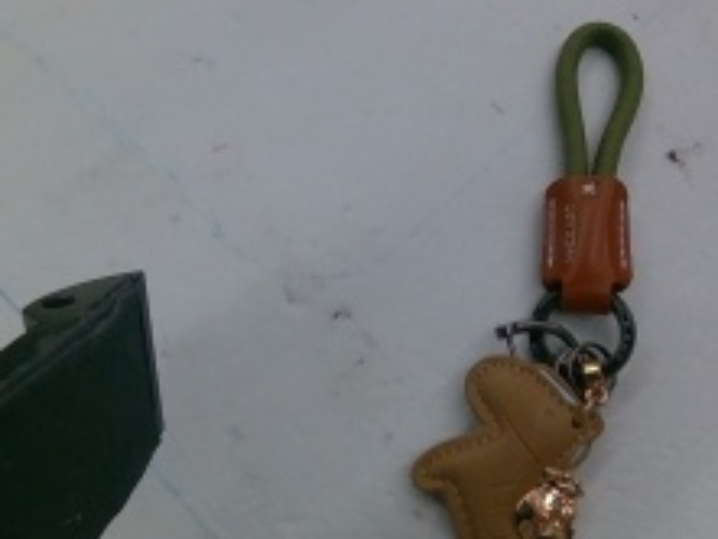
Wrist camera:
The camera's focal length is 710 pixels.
Which is at a greater distance from the camera, the tan leather animal charm at (511, 475) or point (661, 115)? Answer in a sentence.

I think point (661, 115).

Which one is more distant from the lens: point (661, 30) or the keychain at (553, 375)? Tell me briefly.

Probably point (661, 30).

Point (82, 264) closer than point (713, 517)?

no

For this image, is the orange-brown sleeve at (583, 241) less than 430 mm away from the camera?

yes

